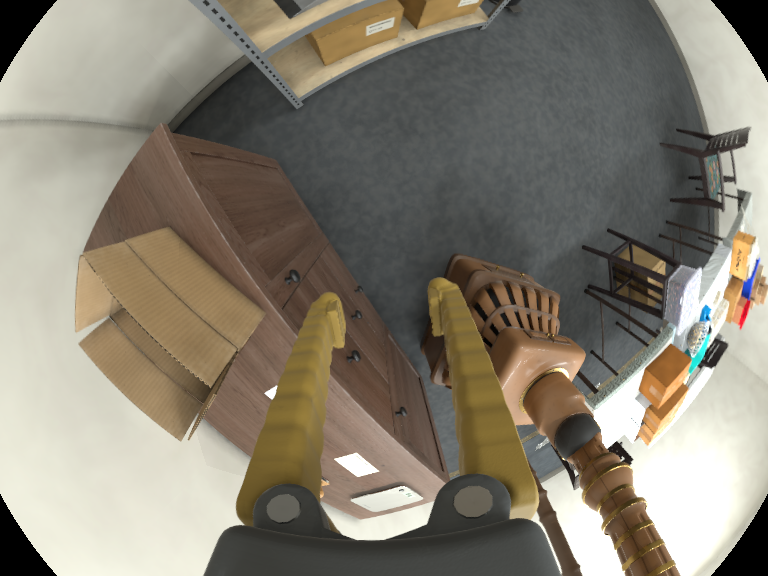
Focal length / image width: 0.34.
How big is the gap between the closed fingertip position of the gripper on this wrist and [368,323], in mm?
825

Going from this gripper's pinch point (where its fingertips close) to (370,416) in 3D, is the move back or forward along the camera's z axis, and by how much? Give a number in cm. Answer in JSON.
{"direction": "forward", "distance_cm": 33.1}

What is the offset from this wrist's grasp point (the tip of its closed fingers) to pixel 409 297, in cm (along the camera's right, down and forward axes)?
(13.1, 3.1, 112.3)

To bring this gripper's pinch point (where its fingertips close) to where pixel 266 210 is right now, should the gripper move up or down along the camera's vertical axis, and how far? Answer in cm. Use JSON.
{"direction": "up", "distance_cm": 24.2}

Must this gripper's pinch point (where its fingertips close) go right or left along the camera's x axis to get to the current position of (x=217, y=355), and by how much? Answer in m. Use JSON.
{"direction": "left", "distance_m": 0.223}

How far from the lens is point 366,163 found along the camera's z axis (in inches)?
43.62

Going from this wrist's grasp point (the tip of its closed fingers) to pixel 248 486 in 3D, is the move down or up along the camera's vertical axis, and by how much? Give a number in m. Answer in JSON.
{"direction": "down", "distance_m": 0.040}

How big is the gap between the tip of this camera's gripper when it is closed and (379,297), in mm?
1114

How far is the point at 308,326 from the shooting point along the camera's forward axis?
0.580 feet

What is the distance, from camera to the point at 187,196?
0.365 metres

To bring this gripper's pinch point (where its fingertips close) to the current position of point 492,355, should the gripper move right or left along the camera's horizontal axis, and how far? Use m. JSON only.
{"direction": "right", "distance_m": 0.349}

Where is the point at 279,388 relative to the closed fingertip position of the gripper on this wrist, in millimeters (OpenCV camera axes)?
(-49, 27, -127)

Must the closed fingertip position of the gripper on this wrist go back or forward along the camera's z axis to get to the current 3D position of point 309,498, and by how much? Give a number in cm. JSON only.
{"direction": "back", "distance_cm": 18.4}

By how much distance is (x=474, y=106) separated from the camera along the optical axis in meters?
1.020

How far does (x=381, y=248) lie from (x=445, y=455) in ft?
6.071

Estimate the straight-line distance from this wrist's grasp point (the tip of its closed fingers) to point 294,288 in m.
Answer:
0.425

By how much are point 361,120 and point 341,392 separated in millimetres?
1111

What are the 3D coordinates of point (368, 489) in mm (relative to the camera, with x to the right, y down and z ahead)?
(-52, 682, 706)

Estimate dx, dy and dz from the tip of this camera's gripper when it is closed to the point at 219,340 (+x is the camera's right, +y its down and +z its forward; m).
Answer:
(-0.234, 0.056, 0.083)

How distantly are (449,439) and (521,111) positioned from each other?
2293 mm
